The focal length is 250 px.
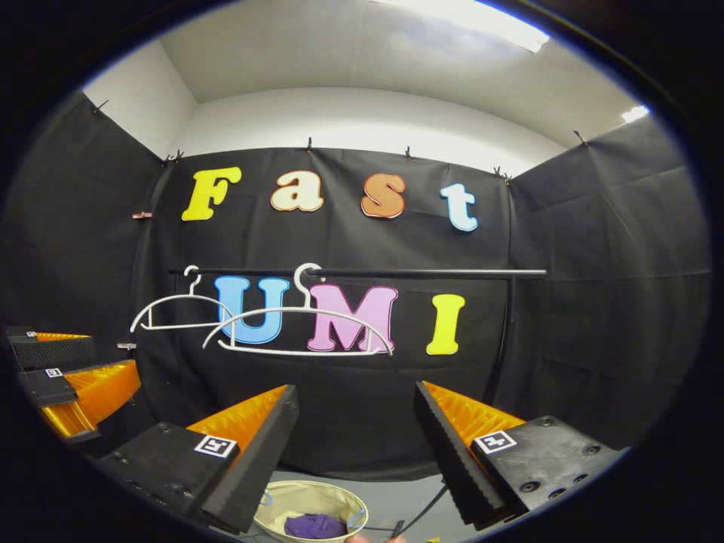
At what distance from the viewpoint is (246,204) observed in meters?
0.945

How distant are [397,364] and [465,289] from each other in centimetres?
48.0

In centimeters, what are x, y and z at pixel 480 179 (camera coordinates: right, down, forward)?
(68.6, -60.4, 116.7)

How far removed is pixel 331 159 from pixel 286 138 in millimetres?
335

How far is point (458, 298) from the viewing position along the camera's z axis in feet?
3.289

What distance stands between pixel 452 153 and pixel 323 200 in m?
0.896

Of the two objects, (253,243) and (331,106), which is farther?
(331,106)

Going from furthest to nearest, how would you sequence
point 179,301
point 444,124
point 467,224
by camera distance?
1. point 444,124
2. point 467,224
3. point 179,301

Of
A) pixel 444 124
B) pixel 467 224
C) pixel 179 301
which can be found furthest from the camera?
pixel 444 124

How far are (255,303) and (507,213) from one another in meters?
1.377

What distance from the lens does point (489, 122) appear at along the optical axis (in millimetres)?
1504

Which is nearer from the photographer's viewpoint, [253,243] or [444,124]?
[253,243]

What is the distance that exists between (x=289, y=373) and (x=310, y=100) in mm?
1843

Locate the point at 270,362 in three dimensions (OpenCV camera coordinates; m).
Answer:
(-0.363, 0.411, 0.846)

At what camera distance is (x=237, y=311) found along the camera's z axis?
86.4 centimetres

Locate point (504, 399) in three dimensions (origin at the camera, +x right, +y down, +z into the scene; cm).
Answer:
(69.9, 69.1, 85.2)

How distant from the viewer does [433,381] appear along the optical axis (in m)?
0.908

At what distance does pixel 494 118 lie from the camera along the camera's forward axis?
1550 millimetres

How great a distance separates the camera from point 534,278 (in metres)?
0.313

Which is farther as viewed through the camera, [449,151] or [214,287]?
[449,151]

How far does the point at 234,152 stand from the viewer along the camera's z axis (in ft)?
3.204

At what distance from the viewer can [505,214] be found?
1.138 m

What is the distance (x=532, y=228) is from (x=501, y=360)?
1.005 meters
